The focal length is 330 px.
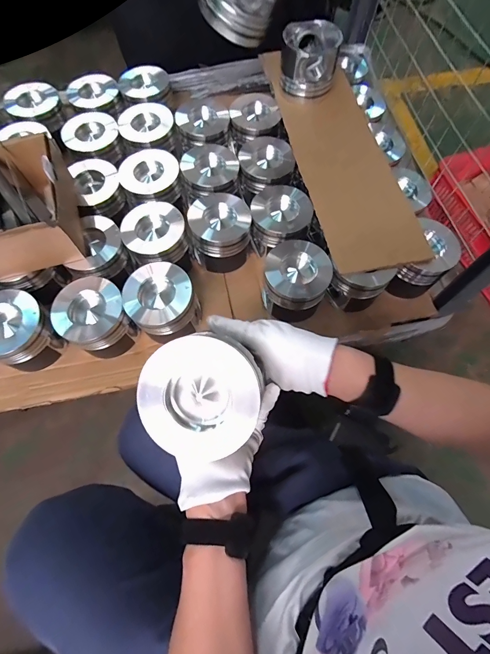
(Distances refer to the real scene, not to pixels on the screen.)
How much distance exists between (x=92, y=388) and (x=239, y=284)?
32.7 centimetres

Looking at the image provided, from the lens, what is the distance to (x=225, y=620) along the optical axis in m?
0.274

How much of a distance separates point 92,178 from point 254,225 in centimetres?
32.6

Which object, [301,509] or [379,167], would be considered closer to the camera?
[301,509]

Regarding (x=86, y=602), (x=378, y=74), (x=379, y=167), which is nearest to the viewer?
(x=86, y=602)

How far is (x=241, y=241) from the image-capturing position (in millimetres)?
607

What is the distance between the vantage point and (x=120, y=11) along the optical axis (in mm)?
769

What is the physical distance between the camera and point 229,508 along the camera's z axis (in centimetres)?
31.7

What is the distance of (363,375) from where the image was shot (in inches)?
13.41

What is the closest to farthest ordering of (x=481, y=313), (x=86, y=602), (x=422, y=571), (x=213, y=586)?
(x=422, y=571), (x=213, y=586), (x=86, y=602), (x=481, y=313)

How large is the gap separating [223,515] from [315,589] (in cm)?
10.6

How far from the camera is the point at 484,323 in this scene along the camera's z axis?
929mm

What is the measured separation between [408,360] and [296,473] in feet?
1.999

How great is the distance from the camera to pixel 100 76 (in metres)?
0.722

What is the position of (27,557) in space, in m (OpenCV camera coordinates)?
(-0.230, 0.243, 0.346)

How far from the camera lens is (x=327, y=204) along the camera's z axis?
0.575 m

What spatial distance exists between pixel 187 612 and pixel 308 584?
0.111 m

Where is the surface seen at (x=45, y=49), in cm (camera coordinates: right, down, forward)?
(-76.1, -106.0, 125.5)

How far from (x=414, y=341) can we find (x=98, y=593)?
0.854 m

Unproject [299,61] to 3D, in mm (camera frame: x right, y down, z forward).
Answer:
(104, -504, 625)

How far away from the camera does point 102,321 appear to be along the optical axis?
56.9 centimetres

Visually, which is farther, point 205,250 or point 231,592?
point 205,250

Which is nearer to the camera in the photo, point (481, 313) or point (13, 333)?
point (13, 333)
